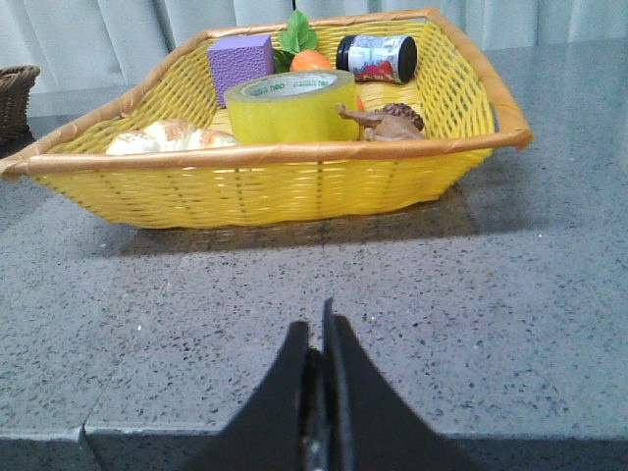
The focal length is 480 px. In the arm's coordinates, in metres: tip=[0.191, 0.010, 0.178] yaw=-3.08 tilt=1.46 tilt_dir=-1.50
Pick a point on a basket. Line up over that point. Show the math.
Basket: pixel (274, 187)
Spot straight below the gripper: below the picture
Error right in the picture: about -0.028 m
Error up in the picture: about 0.168 m
Picture right, in the arm's axes = (cos(yaw), sin(yaw)) = (cos(-3.08), sin(-3.08)) = (-0.998, -0.062)
Picture up, in the arm's axes = (-sin(yaw), cos(yaw)) = (0.062, -0.998)
Move = error right * picture right + error up * picture up = -0.028 * (-0.998, -0.062) + 0.168 * (0.062, -0.998) = (0.038, -0.166) m
New position = tip + move = (0.191, 0.010) + (0.038, -0.166) = (0.229, -0.156) m
Length of the move = sqrt(0.038^2 + (-0.166)^2) = 0.170 m
Lined up already (within 0.02 m)? 0.170 >= 0.02, so no
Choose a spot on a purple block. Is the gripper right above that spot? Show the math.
Purple block: pixel (241, 63)
Spot straight below the gripper: below the picture
Error right in the picture: about -0.073 m
Error up in the picture: about 0.433 m
Picture right, in the arm's axes = (cos(yaw), sin(yaw)) = (cos(-3.08), sin(-3.08)) = (-0.998, -0.062)
Picture up, in the arm's axes = (-sin(yaw), cos(yaw)) = (0.062, -0.998)
Move = error right * picture right + error up * picture up = -0.073 * (-0.998, -0.062) + 0.433 * (0.062, -0.998) = (0.100, -0.428) m
New position = tip + move = (0.191, 0.010) + (0.100, -0.428) = (0.291, -0.418) m
Length of the move = sqrt(0.100^2 + (-0.428)^2) = 0.440 m
Lined up (within 0.02 m)? 0.440 >= 0.02, so no
